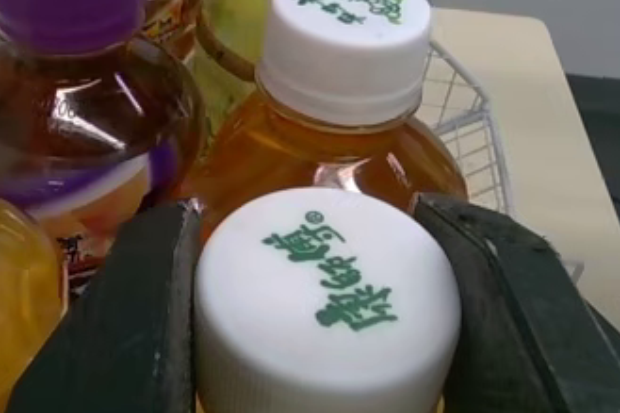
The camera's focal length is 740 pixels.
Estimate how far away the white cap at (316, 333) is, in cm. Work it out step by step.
Physical size: about 2.8 cm
Endpoints: (198, 333), (458, 333)
Apparent size = 458 - 198 = 260 px
Distance = focal length * physical size / apparent size = 740 * 2.8 / 260 = 8.0 cm
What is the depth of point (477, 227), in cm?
8.4
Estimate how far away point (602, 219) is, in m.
0.472
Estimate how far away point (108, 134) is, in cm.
17.5
